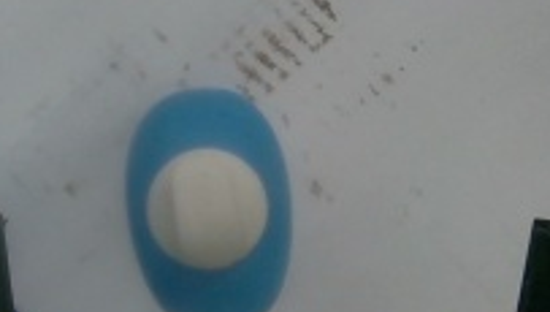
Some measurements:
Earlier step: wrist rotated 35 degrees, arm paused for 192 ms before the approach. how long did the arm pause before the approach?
192 ms
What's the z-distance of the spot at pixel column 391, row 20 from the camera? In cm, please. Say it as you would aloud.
thirty-five centimetres
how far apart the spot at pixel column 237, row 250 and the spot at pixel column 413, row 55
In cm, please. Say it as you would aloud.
twenty-three centimetres
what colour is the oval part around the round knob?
The oval part is blue.
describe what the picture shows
A blue oval object with a round off-white knob-like piece on it, against a pale surface with brown marks, with dark gripper tips at the left and right edges.
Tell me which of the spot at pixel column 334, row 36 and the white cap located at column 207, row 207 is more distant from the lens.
the spot at pixel column 334, row 36
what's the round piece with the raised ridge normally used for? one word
Turning
